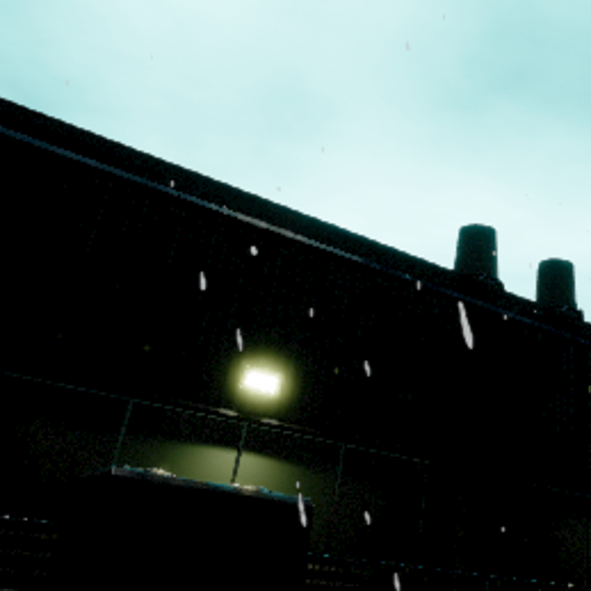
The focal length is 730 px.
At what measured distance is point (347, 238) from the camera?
2039 centimetres

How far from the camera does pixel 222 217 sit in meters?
10.5

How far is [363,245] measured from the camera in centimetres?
2058

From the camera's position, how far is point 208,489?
23.0 feet

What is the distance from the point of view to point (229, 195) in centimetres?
1905

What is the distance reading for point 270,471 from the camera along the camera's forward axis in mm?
10358

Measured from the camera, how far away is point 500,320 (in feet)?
40.4

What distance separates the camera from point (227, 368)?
403 inches

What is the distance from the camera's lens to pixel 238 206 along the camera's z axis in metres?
19.1
